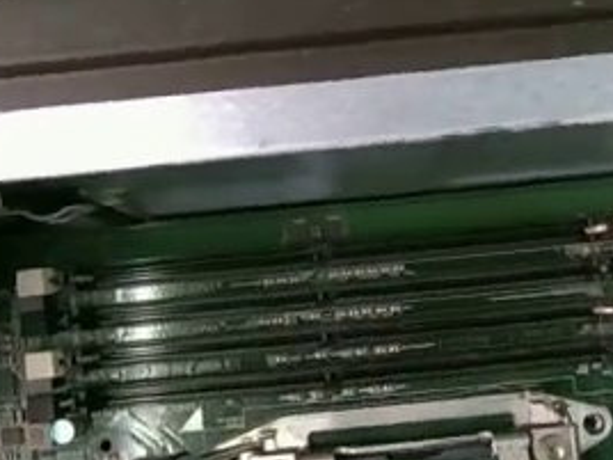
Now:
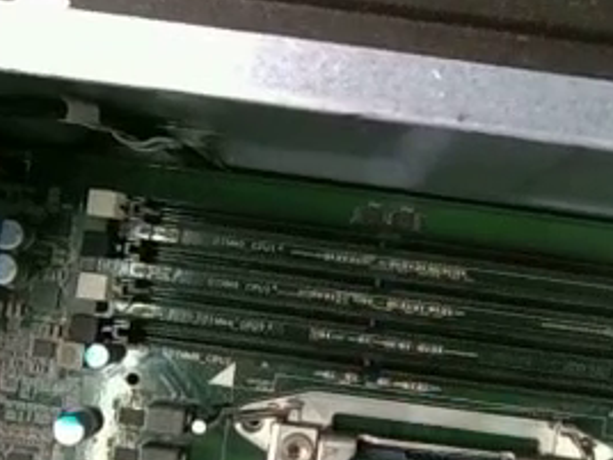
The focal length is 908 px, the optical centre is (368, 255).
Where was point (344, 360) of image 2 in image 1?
[306, 379]
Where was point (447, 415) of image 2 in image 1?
[418, 409]
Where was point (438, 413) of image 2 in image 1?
[408, 409]
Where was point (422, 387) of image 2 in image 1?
[387, 388]
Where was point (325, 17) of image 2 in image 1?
[111, 76]
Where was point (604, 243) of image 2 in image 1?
[533, 207]
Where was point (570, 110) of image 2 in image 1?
[370, 111]
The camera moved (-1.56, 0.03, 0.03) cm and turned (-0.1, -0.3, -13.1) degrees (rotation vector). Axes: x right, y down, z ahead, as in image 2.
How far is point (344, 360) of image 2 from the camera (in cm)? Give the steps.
Match in image 1: (306, 379)
Lens distortion: small
Corrected for the turn = (306, 379) rotated by (0.1, 0.3, 13.1) degrees = (284, 361)
Shift in x = 284 - 344 = -60 px
Pixels from centre = 284 - 368 = -84 px
Depth = (focal length * move right - pixels from centre * move ahead) / shift = (908 * (-1.56) - (-84) * 0.03) / (-60) = (-1416.48 - (-2.52)) / (-60) = -1413.96 / (-60) = 23.6 cm
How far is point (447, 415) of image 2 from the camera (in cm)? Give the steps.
Match in image 1: (418, 409)
Lens distortion: small
Corrected for the turn = (418, 409) rotated by (0.1, 0.3, 13.1) degrees = (387, 415)
Shift in x = 387 - 447 = -60 px
Pixels from centre = 387 - 368 = 19 px
Depth = (focal length * move right - pixels from centre * move ahead) / shift = (908 * (-1.56) - 19 * 0.03) / (-60) = (-1416.48 - 0.57) / (-60) = -1417.05 / (-60) = 23.6 cm
